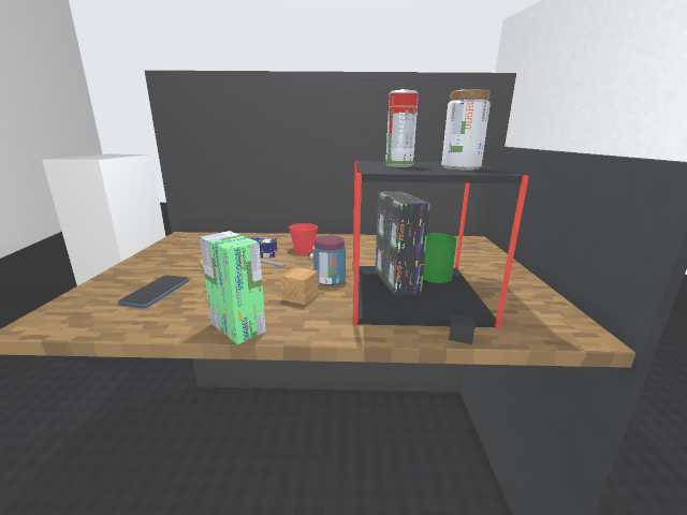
**Question:** Looking at this photo, what's the depth of the box at column 402, row 241 in centimeters? Digits only.
**Answer:** 67.8

**Question:** How far is pixel column 452, row 219 from where the picture was taken in centimeters? Digits only.
**Answer:** 117.9

**Question:** depth of the can at column 402, row 128
[centimeters] Digits only.
**Answer:** 62.8

**Question:** Which lies at a shorter distance from the camera: pixel column 392, row 92 or pixel column 570, row 500?
**Answer:** pixel column 392, row 92

**Question:** Please verify whether the lens is less than 40 cm from the block at column 300, row 285. Reply YES or NO.
**Answer:** NO

**Question:** If I'm looking through this camera, how far away is pixel column 392, row 483 in centimeters? Digits only.
**Answer:** 105.3

**Question:** Please report the distance between the lens and pixel column 424, row 195. [centimeters] Digits only.
**Answer:** 115.3

**Question:** Let me know the depth of pixel column 376, row 84. [centimeters] Digits only.
**Answer:** 104.1

